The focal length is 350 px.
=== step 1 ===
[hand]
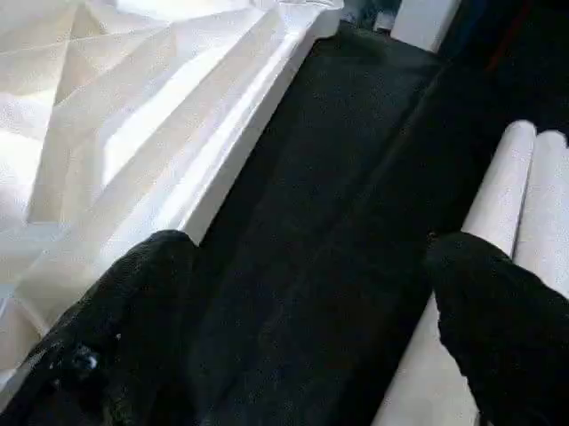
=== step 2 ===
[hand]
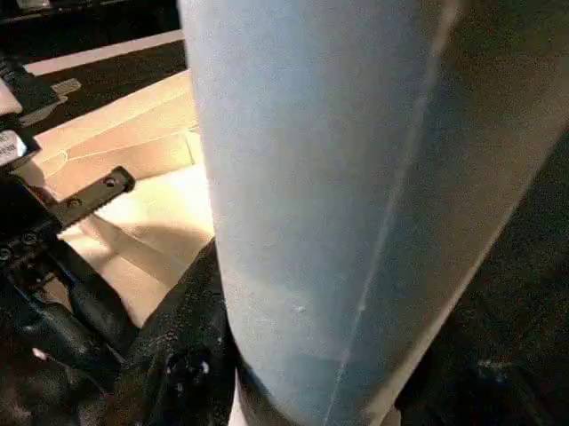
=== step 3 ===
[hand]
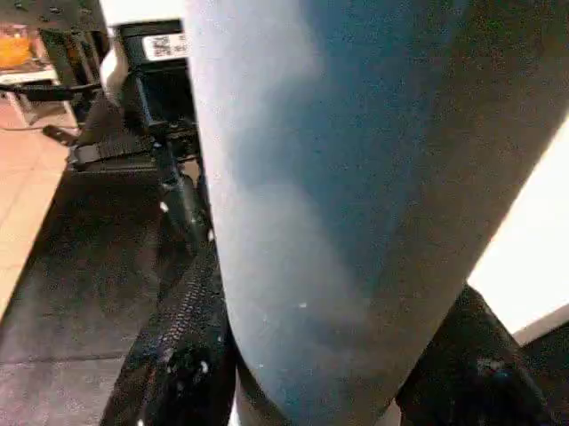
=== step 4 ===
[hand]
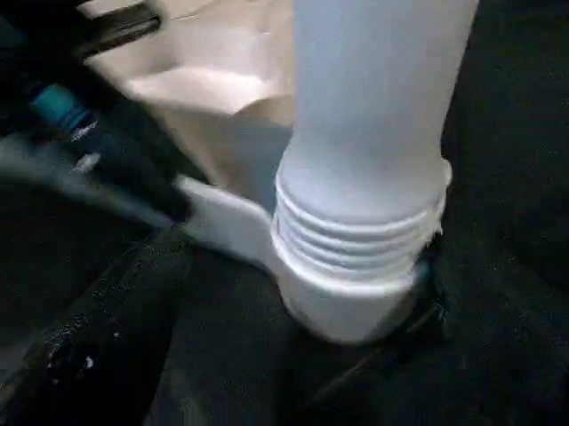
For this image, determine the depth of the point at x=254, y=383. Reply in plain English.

It's 5.3 inches away.

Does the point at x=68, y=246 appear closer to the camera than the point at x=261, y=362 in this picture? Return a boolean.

False

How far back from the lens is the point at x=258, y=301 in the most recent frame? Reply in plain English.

Estimated at 6.4 inches.

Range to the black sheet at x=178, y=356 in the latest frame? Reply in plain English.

5.6 inches, roughly.

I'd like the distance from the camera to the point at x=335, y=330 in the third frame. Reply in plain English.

2.4 inches from the camera.

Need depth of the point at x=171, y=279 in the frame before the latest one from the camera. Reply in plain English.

It's 8.0 inches away.

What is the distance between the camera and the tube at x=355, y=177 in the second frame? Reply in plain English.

That's 1.7 inches.

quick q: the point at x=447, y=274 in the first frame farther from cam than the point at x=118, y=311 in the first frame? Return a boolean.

True

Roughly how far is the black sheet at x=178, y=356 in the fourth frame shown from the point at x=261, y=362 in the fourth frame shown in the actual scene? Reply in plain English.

Approximately 1.4 inches.

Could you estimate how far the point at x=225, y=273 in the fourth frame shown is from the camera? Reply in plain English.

Maybe 6.9 inches.

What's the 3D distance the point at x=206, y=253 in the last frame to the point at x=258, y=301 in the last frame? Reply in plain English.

Best guess: 1.7 inches.

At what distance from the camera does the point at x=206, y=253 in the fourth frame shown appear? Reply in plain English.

Estimated at 7.3 inches.

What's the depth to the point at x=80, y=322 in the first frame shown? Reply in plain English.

About 2.4 inches.

